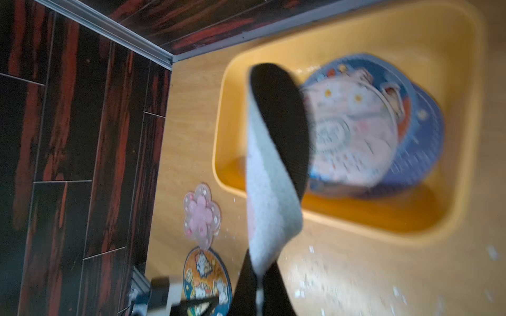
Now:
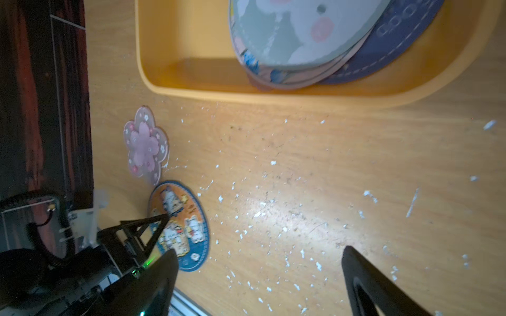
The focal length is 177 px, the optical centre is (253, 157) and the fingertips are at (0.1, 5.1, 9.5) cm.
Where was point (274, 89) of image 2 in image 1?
[314, 194]
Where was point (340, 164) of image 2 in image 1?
[370, 261]
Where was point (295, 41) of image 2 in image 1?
[332, 167]
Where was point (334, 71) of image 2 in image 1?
[361, 193]
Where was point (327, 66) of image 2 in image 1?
[355, 188]
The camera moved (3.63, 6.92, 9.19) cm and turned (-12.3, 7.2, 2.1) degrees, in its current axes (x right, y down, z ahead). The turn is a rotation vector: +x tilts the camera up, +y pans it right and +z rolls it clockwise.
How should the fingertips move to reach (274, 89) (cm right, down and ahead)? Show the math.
Match in image 1: (314, 194)
Lens distortion: small, but non-square pixels can throw off triangulation
Estimated depth ≈ 22.4 cm
Right of the camera ≈ 2.6 cm
Down from the camera ≈ -8.0 cm
Offset = (right, down, depth) − fingertips = (2.6, -8.0, 22.4) − (0.1, 5.1, 9.5) = (2.5, -13.1, 12.9) cm
Between the fingers? no
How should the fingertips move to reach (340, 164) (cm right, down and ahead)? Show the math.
Match in image 1: (370, 261)
Lens distortion: small, but non-square pixels can throw off triangulation
Estimated depth ≈ 21.0 cm
Right of the camera = (x − centre x) × depth ÷ focal length = (340 − 253) × 21.0 ÷ 177 = 10.3 cm
Down from the camera = (y − centre y) × depth ÷ focal length = (164 − 157) × 21.0 ÷ 177 = 0.8 cm
Offset = (right, down, depth) − fingertips = (10.3, 0.8, 21.0) − (0.1, 5.1, 9.5) = (10.2, -4.3, 11.5) cm
Between the fingers? no
